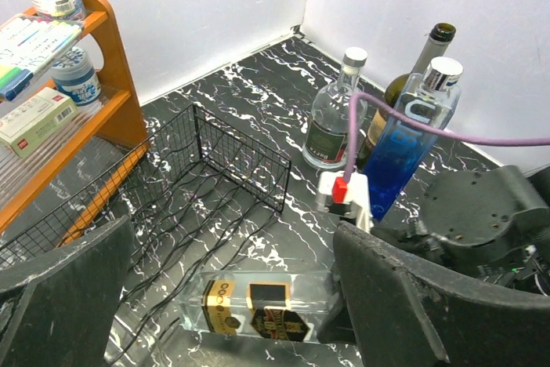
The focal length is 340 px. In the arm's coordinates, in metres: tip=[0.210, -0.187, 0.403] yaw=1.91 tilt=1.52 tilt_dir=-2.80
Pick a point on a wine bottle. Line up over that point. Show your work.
Wine bottle: at (441, 35)
Going straight down, the gripper lands at: (225, 366)
Error right in the picture: about 0.272 m
Error up in the picture: about 0.341 m
Picture right, in the arm's axes = (cos(yaw), sin(yaw)) = (cos(1.91), sin(1.91)) = (-0.333, 0.943)
Picture up, in the arm's axes = (-sin(yaw), cos(yaw)) = (-0.943, -0.333)
Move = error right * picture right + error up * picture up = 0.272 * (-0.333, 0.943) + 0.341 * (-0.943, -0.333) = (-0.412, 0.143) m
Goal = tip + move = (0.210, -0.187) + (-0.412, 0.143) = (-0.202, -0.044) m
Length of the move = sqrt((-0.412)^2 + 0.143^2) = 0.436 m
Lined up before the move (within 0.02 m)? 0.436 >= 0.02, so no
